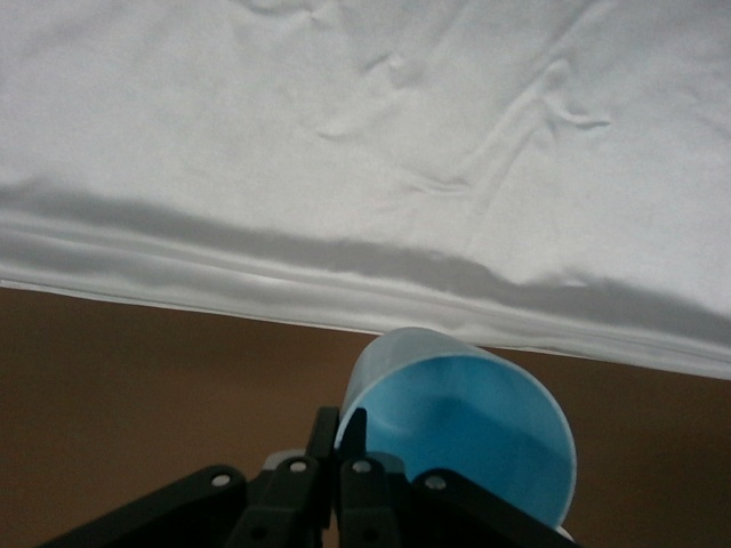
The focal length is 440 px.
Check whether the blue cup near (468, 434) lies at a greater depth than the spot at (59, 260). No
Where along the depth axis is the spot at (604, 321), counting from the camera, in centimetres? ~35 centimetres
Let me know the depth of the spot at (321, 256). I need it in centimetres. ~34 centimetres
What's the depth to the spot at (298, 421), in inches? ~14 inches
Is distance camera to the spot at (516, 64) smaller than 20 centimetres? No
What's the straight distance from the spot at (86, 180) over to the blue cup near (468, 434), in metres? ~0.32 metres
